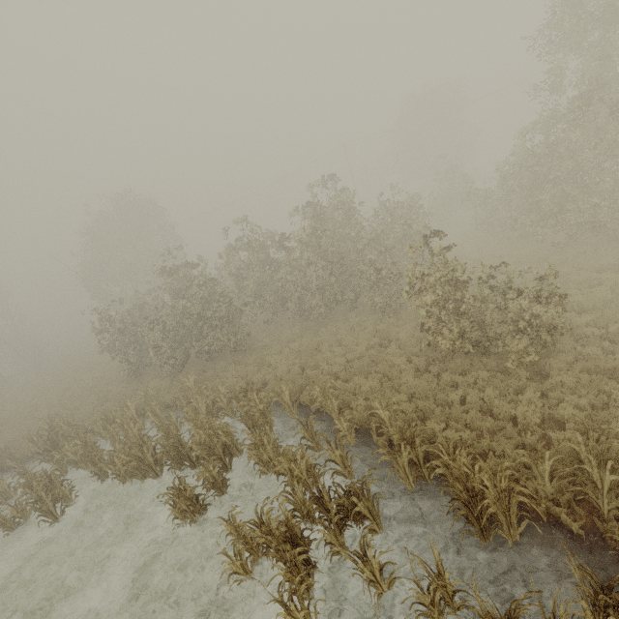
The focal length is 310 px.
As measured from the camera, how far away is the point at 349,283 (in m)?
18.8

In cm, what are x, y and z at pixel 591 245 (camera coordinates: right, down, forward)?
(1335, -305, 1466)

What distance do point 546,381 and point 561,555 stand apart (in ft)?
13.7

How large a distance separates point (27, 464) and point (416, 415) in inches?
741

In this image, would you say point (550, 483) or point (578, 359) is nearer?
point (550, 483)

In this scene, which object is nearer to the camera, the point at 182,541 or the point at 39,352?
the point at 182,541

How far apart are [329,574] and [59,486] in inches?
415

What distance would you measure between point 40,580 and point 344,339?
13.3 metres

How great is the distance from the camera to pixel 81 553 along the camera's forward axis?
31.8ft

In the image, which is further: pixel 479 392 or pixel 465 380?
pixel 465 380

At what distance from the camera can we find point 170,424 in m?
13.0

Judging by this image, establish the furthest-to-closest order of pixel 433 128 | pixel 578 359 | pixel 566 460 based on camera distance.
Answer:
pixel 433 128 → pixel 578 359 → pixel 566 460

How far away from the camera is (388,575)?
20.1ft

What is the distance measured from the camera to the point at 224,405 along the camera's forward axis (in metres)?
12.5

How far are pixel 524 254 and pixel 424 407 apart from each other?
1251 centimetres

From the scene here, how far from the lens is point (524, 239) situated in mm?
17906

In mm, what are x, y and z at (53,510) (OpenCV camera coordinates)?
(-8866, 6956, 10727)

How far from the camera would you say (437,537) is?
6.36m

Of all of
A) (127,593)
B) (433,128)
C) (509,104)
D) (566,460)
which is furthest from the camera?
(509,104)

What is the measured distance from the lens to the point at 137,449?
34.6 feet

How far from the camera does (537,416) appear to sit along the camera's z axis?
7582 millimetres
